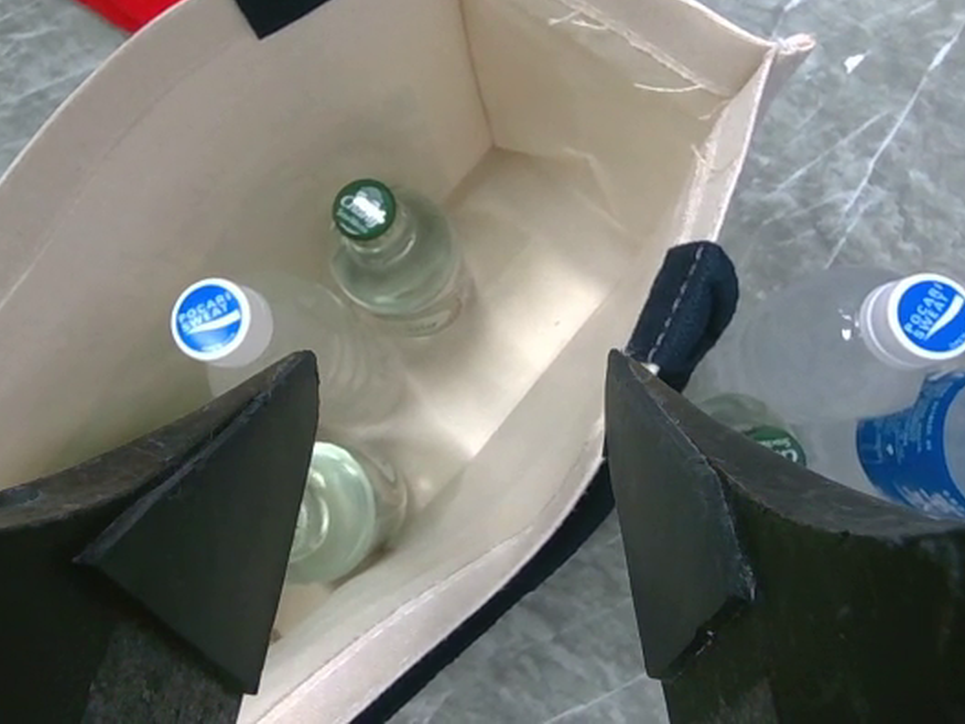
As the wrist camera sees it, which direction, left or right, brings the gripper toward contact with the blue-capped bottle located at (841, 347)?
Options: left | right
right
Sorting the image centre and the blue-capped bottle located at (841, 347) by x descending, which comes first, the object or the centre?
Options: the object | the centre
the object
